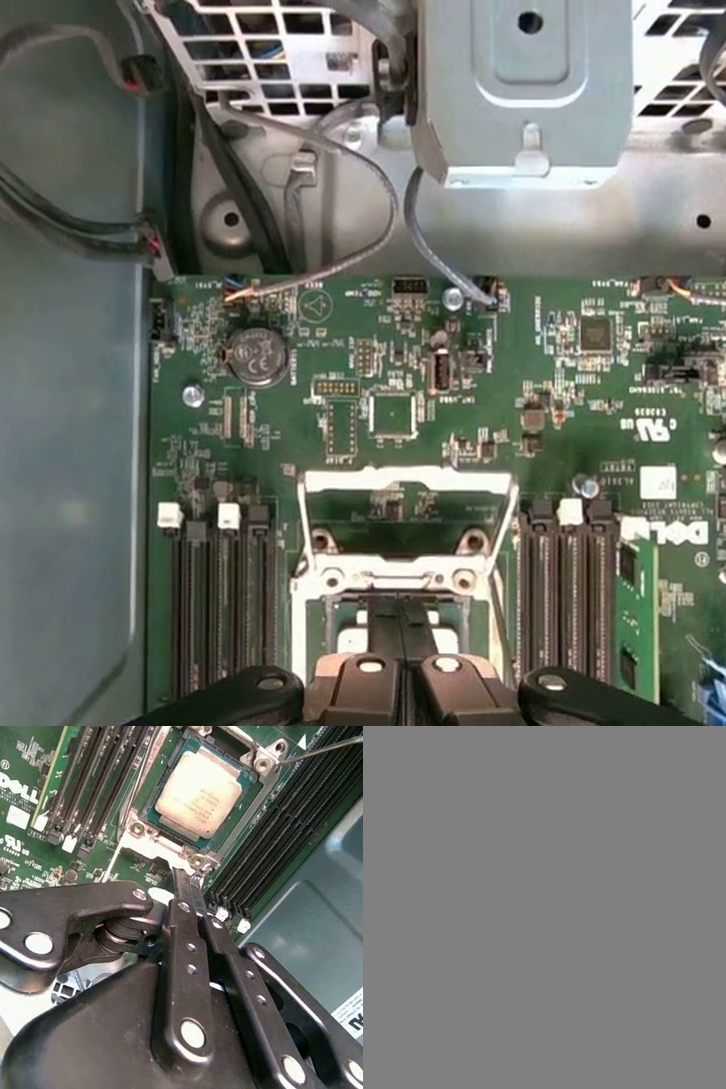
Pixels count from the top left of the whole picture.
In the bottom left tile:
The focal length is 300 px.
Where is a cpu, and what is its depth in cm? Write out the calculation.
Location: (199, 793)
Opposite edges: (170, 774), (230, 810)
Size in the image = sqrt((230 - 170)**2 + (810 - 774)**2) = 70 px
True size ~ 4.2 cm
Distance = focal length * true size / size in the image = 300 * 4.2 / 70 = 18.0 cm
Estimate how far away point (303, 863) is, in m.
0.213
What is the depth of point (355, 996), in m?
0.140
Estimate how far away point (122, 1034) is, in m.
0.060
